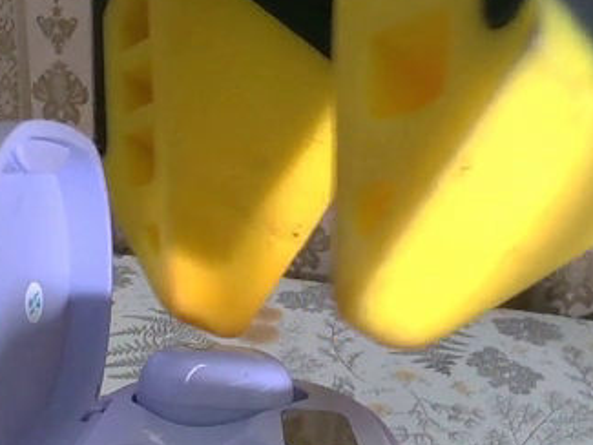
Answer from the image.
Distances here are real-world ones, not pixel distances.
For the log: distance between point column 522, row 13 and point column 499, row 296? 3.2cm
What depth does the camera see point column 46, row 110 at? 79.4cm
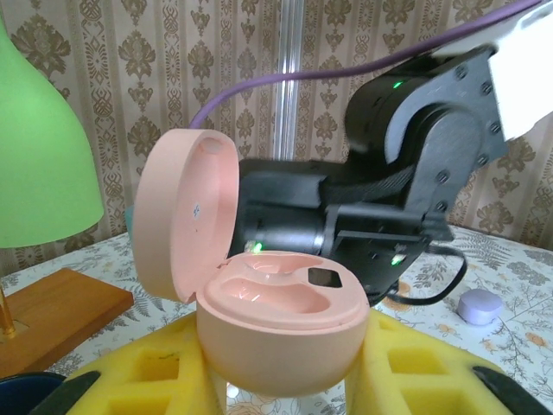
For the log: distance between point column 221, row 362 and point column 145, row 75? 61.0cm
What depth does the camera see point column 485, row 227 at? 72.9cm
